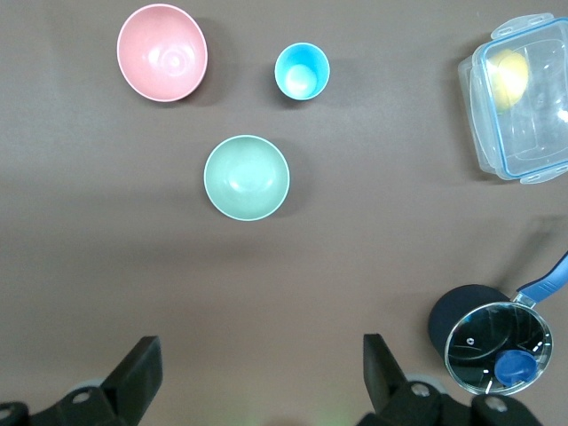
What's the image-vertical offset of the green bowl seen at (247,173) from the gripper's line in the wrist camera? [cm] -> Estimate: 8.0 centimetres up.
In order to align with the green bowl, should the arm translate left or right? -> From what I can see, left.
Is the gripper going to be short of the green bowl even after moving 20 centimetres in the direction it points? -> yes
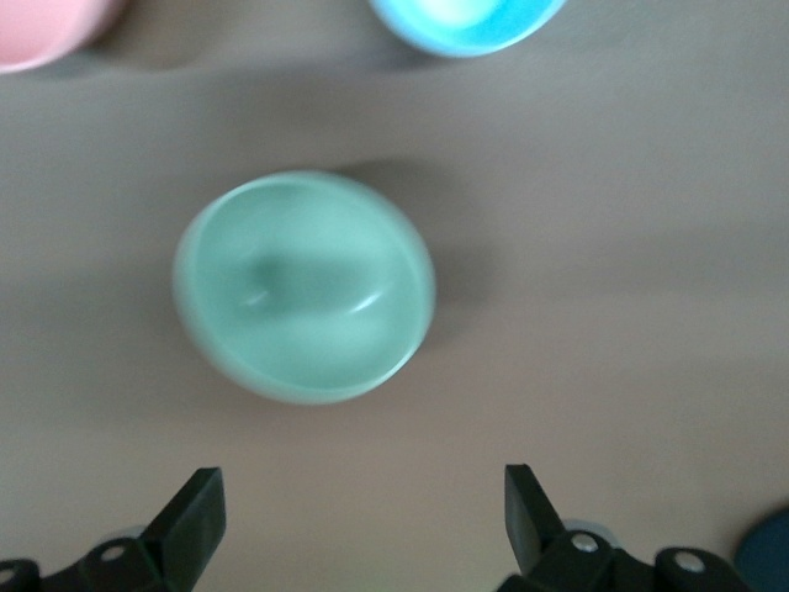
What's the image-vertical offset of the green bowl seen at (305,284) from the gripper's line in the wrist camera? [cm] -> Estimate: 5.1 centimetres up.
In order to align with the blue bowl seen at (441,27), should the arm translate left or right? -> From what I can see, right.
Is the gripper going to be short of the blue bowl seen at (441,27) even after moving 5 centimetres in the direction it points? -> yes
